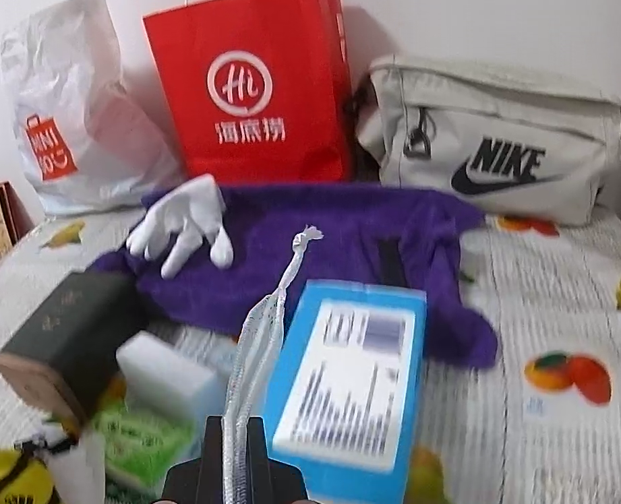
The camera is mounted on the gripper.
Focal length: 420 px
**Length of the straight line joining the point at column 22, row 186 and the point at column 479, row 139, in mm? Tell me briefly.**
Somewhere around 926 mm.

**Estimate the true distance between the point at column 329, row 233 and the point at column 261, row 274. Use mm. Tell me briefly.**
Somewhere around 97 mm.

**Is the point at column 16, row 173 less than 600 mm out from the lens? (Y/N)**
N

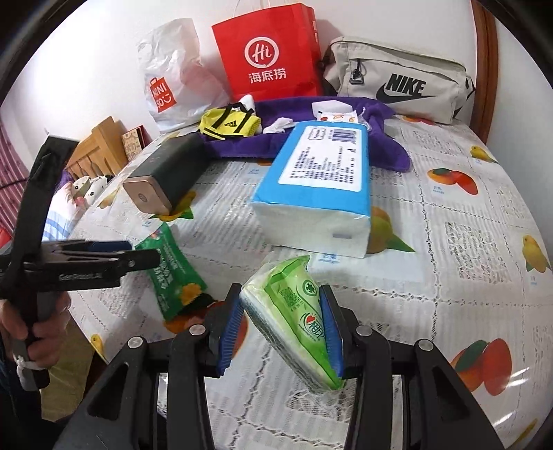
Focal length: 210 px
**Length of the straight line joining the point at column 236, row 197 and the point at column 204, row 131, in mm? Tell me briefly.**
Somewhere around 173 mm.

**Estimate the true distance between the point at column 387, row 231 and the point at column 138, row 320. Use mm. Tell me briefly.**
Somewhere around 264 mm.

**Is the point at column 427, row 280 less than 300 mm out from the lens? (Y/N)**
Y

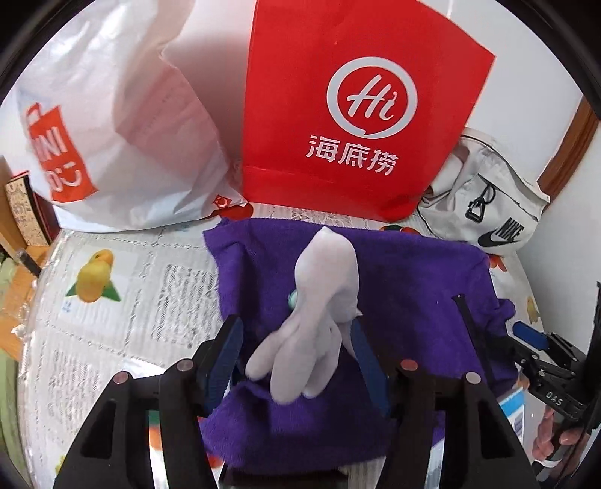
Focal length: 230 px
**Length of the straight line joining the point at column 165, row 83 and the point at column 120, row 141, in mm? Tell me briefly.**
Somewhere around 58 mm.

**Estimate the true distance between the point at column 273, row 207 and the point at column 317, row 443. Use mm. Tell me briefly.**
Somewhere around 256 mm.

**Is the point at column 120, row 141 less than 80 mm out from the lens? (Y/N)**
N

